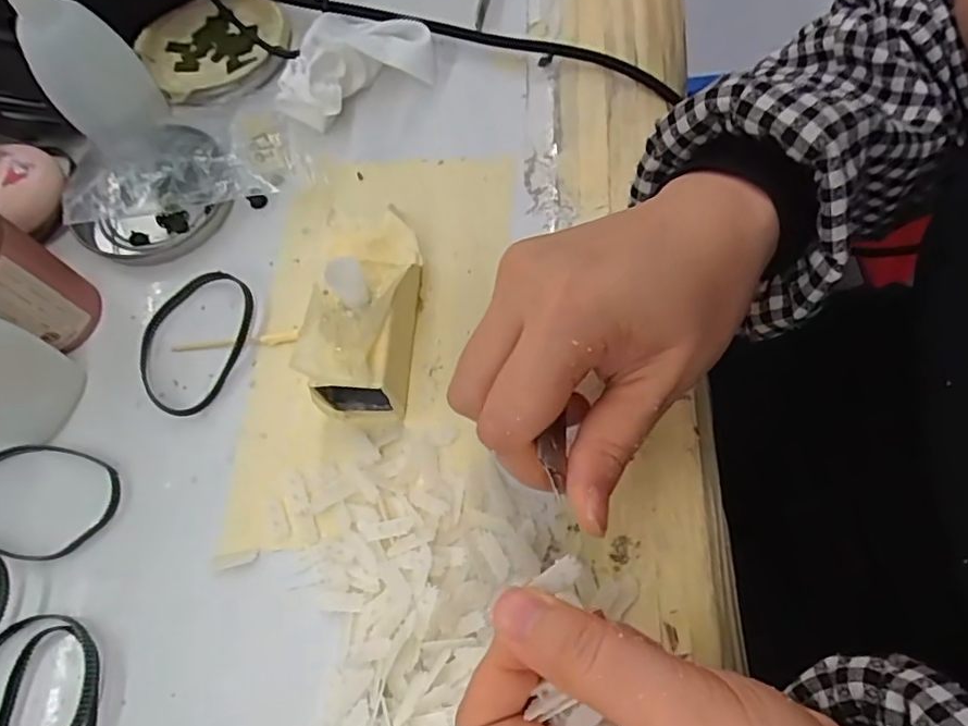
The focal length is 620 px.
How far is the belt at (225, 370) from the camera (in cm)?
28.0
